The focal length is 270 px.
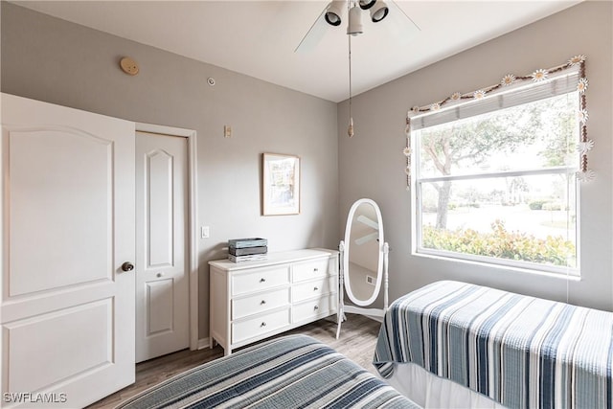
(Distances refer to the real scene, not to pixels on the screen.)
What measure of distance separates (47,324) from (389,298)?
2.86 metres

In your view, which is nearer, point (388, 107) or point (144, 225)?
point (144, 225)

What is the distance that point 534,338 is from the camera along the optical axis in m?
1.36

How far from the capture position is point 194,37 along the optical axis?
2.18 m

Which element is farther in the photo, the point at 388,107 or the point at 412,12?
the point at 388,107

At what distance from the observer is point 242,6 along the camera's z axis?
1.83 meters

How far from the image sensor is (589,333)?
138cm

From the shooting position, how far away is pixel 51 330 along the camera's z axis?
1683 mm

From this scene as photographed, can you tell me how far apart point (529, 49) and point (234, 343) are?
3.31m

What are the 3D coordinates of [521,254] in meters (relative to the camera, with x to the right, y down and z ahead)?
(1.72, 0.40, 2.15)

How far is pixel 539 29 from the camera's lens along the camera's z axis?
1.97 m

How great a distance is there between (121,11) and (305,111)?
1.93m

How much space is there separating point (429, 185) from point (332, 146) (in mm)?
1384

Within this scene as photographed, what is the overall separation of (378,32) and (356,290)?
2.43m

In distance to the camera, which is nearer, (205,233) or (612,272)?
(612,272)

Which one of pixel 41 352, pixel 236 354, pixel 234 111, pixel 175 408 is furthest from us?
pixel 234 111

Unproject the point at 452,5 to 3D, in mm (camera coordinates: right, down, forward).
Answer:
(989, -1348, 1819)

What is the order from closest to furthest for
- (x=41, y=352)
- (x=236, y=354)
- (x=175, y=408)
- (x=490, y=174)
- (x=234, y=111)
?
1. (x=175, y=408)
2. (x=236, y=354)
3. (x=41, y=352)
4. (x=490, y=174)
5. (x=234, y=111)

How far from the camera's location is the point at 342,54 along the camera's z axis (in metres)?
2.42

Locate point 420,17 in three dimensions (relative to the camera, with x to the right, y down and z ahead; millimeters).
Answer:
(827, -1349, 1941)

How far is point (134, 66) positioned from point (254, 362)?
7.87ft

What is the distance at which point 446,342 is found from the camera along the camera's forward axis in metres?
1.58

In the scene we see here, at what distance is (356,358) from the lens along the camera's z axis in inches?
93.3
